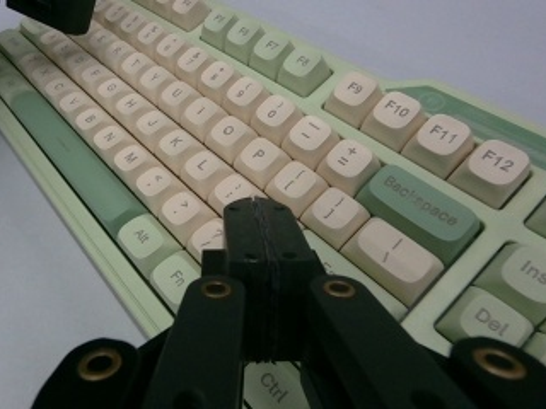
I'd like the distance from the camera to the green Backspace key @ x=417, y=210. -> about 12.1cm
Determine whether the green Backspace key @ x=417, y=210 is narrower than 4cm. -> yep
